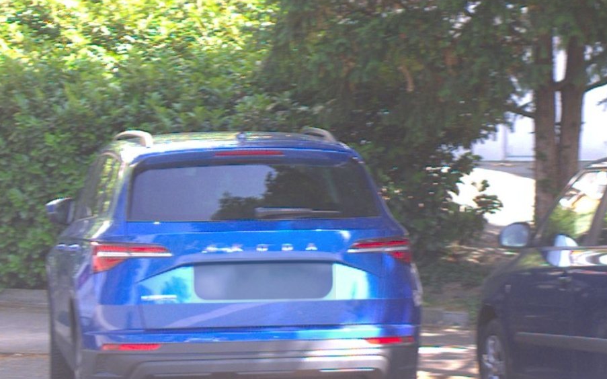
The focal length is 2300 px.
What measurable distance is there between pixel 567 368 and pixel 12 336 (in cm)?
685

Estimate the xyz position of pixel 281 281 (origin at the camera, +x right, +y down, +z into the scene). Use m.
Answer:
(-0.11, 0.45, 11.40)

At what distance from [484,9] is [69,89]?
4853 mm

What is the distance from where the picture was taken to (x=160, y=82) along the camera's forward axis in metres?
19.8

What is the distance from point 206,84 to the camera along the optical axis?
20.1m

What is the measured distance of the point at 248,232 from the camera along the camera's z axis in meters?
11.3

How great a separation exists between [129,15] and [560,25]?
7.35 meters

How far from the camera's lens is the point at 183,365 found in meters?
11.2

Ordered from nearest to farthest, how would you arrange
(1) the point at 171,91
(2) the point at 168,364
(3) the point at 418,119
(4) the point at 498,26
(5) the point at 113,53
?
(2) the point at 168,364 < (4) the point at 498,26 < (3) the point at 418,119 < (1) the point at 171,91 < (5) the point at 113,53

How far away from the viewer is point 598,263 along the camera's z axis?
1131 cm

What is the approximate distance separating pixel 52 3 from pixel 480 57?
714cm

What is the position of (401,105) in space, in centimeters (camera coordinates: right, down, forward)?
(82, -71, 1937)

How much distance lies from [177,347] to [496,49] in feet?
21.0

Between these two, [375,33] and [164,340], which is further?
[375,33]

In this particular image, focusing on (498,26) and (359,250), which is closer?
(359,250)

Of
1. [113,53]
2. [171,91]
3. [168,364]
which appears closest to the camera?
[168,364]

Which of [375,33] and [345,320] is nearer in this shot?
[345,320]

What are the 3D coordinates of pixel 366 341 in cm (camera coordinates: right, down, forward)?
(31, 74, 1137)

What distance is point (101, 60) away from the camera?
2063cm

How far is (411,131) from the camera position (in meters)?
19.3

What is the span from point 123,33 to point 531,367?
1129cm

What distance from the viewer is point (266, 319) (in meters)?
11.3

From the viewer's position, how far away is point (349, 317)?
37.4 feet
